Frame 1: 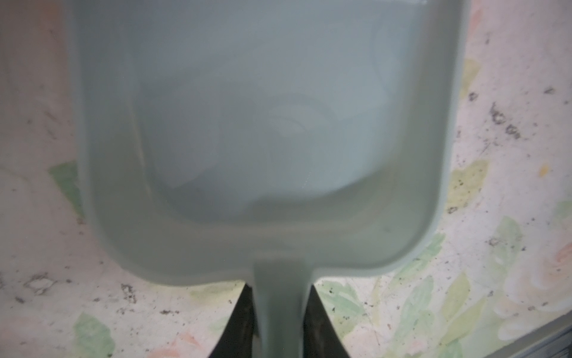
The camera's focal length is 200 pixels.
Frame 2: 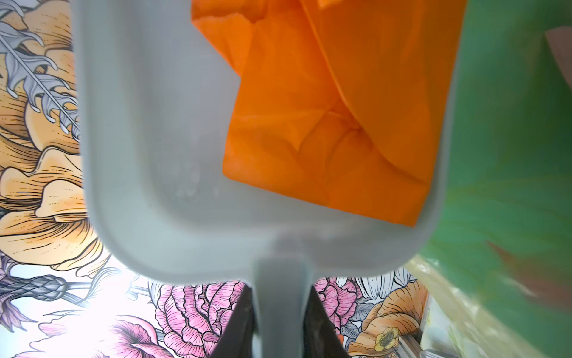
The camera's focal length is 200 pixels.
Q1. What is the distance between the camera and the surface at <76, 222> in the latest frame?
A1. Close to 0.268 metres.

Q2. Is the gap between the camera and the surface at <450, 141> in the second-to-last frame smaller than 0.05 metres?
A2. no

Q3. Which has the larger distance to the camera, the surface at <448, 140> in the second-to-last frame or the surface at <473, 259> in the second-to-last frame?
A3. I think the surface at <473, 259> in the second-to-last frame.

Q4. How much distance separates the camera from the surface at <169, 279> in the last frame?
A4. I'd estimate 0.119 metres.

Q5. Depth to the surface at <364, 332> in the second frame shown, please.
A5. 0.420 metres from the camera.

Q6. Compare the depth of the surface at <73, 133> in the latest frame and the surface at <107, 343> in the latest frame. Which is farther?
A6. The surface at <107, 343> in the latest frame, I'd say.

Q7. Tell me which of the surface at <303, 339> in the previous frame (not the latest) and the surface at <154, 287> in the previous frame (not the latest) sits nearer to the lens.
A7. The surface at <303, 339> in the previous frame (not the latest), by the look of it.

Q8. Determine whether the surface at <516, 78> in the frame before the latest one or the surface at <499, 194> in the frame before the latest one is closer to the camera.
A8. The closer one is the surface at <516, 78> in the frame before the latest one.

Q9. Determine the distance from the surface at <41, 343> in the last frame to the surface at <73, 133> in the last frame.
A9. ~0.288 metres

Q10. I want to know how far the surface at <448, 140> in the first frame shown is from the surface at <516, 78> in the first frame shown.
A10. Straight line: 0.050 metres.

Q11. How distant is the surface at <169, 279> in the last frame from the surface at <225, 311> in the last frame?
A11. Around 0.272 metres, point to point.

